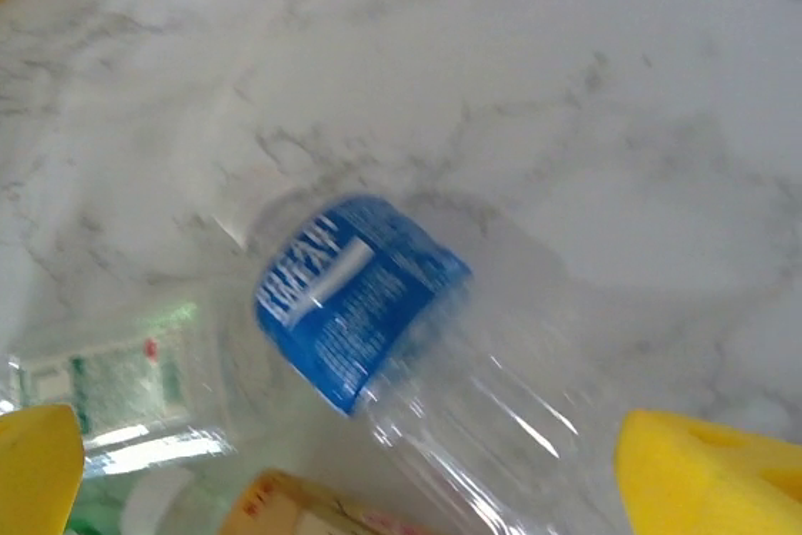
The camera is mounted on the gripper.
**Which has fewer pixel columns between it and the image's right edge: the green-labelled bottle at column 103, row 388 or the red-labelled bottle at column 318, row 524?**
The red-labelled bottle.

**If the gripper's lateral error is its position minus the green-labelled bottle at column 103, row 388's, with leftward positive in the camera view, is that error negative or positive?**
Negative.

